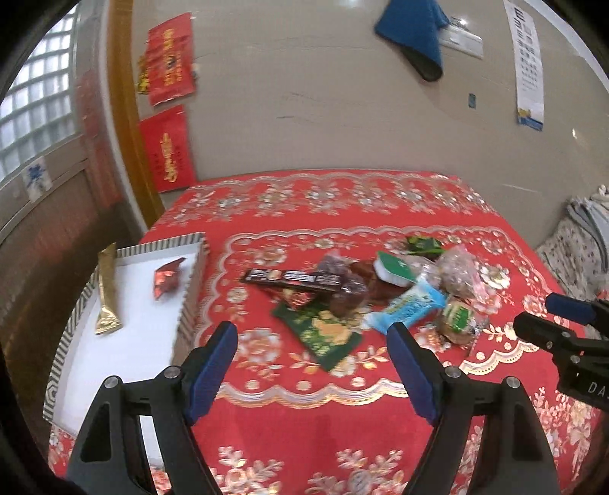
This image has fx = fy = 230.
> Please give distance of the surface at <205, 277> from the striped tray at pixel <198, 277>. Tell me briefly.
Somewhere around 0.025 metres.
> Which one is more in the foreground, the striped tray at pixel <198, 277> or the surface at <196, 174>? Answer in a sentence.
Pretty sure it's the striped tray at pixel <198, 277>.
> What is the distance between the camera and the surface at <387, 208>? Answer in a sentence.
The depth is 0.444 metres.
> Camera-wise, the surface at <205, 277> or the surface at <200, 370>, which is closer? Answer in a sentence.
It looks like the surface at <200, 370> is nearer.
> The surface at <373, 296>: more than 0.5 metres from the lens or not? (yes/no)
no
